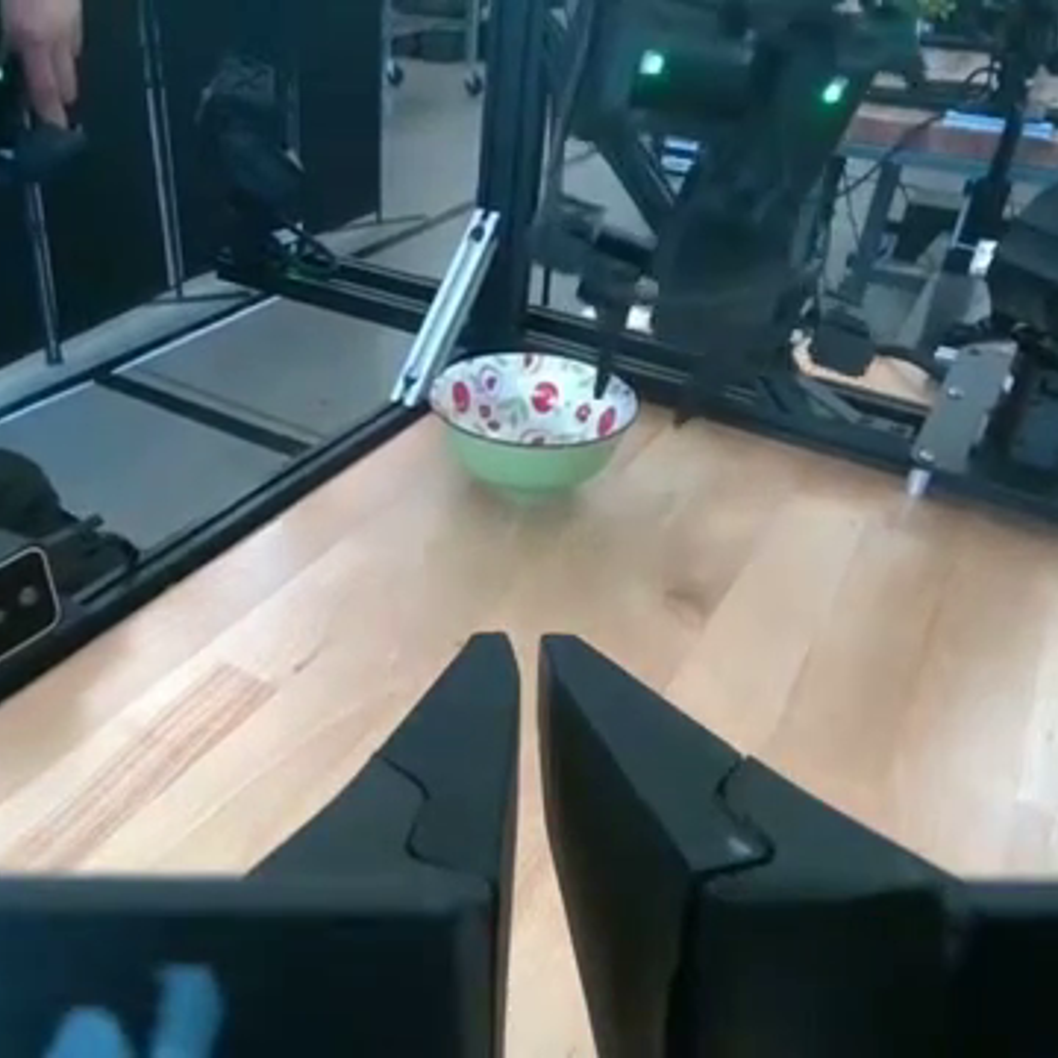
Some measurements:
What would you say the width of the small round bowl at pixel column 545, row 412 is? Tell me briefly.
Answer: About 0.120 metres, judging by the image.
